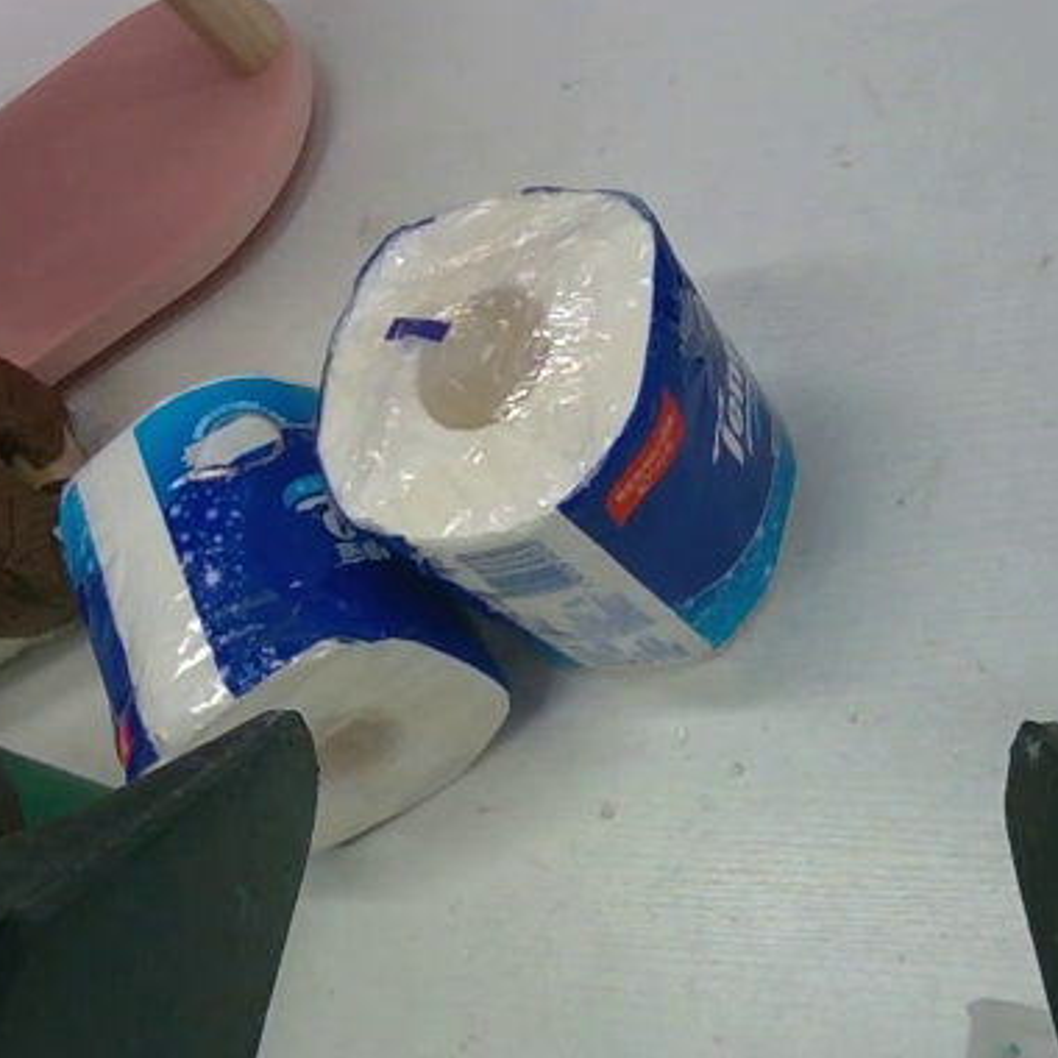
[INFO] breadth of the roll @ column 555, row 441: 0.10 m
